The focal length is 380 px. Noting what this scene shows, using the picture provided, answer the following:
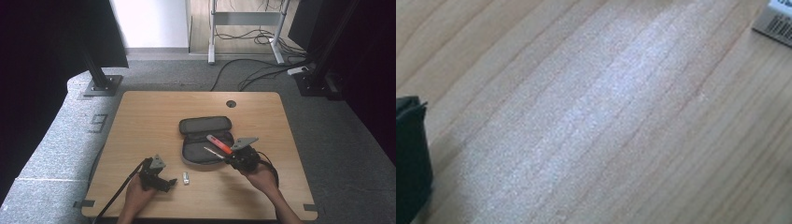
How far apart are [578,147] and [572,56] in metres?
0.028

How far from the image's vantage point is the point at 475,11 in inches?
4.55

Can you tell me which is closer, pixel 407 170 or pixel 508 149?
pixel 407 170

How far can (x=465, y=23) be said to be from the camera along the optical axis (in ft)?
0.372

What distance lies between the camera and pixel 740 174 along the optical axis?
0.097 m

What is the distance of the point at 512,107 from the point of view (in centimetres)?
10.3

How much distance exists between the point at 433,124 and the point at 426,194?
2.0 centimetres

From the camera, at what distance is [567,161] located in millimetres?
97

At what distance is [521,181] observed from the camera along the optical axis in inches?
3.74

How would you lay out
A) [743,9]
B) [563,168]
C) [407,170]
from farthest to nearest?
1. [743,9]
2. [563,168]
3. [407,170]

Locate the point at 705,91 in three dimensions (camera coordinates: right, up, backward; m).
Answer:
(0.031, 0.006, -0.106)

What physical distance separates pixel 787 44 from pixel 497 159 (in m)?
0.089

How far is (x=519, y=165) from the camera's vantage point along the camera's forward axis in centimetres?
9.7

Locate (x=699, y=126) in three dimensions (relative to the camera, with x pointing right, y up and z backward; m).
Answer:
(0.028, -0.004, -0.102)

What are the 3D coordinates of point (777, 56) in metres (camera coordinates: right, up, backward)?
(0.053, 0.016, -0.111)

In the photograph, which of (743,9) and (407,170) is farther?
(743,9)

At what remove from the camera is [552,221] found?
91 millimetres

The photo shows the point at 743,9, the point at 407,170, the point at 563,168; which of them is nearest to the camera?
the point at 407,170

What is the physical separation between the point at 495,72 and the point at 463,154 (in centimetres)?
2.5

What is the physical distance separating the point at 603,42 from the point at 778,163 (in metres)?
0.058

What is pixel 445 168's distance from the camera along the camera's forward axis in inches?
3.77
